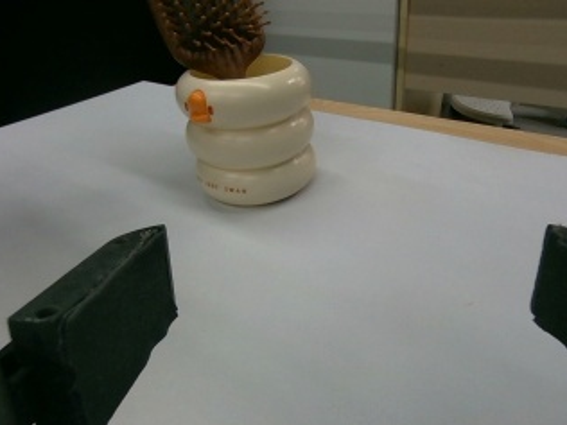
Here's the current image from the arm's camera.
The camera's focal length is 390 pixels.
How wide is the cup located at (246, 128), for grasping purposes? A rough figure will do. -> 0.10 m
